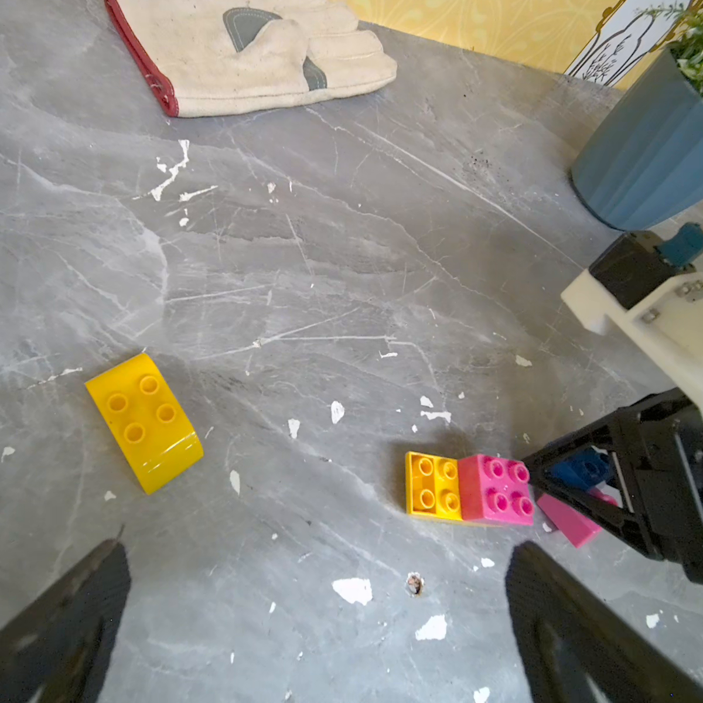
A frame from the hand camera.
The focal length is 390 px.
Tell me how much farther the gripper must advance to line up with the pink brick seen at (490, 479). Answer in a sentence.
The axial distance from the jaws to the pink brick seen at (490, 479) is 9.5 centimetres.
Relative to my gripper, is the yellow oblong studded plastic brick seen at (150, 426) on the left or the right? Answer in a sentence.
For alignment with the yellow oblong studded plastic brick seen at (150, 426), the direction of travel is left.
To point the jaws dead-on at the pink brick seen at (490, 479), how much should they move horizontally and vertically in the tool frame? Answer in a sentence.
To center the pink brick seen at (490, 479) on the tool axis, the gripper moves 9.6 centimetres to the right and 7.0 centimetres down.
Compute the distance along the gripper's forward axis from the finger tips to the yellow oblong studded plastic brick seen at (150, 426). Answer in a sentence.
The approach-axis offset between the TCP and the yellow oblong studded plastic brick seen at (150, 426) is 9.0 centimetres.
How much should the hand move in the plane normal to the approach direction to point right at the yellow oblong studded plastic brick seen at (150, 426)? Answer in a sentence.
In gripper coordinates, pointing the fingers straight at the yellow oblong studded plastic brick seen at (150, 426) calls for a shift of 7.8 centimetres to the left and 3.2 centimetres down.
